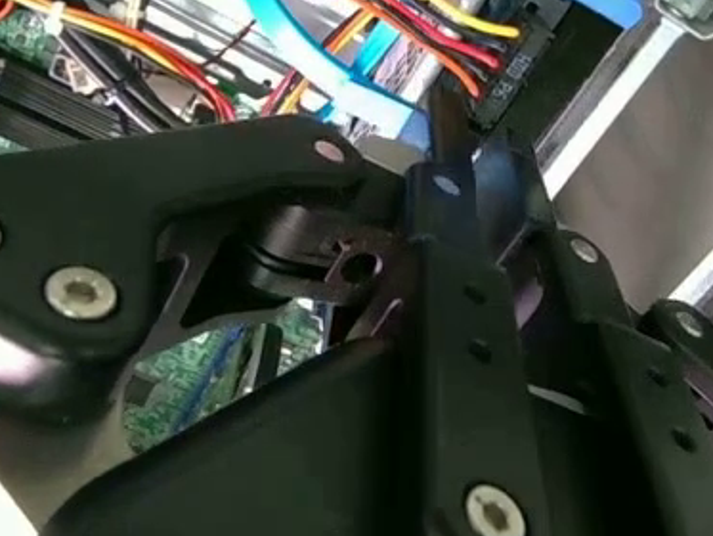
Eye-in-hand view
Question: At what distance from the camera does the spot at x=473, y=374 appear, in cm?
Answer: 8.1 centimeters.

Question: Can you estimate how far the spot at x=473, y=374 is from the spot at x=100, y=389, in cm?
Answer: 3.7 centimeters.

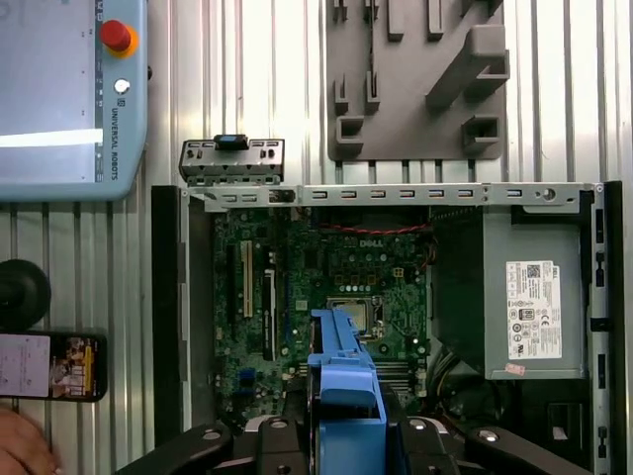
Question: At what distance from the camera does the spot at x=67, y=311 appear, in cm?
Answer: 46.8 centimeters.

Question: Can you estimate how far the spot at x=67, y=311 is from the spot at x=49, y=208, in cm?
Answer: 12.6 centimeters.

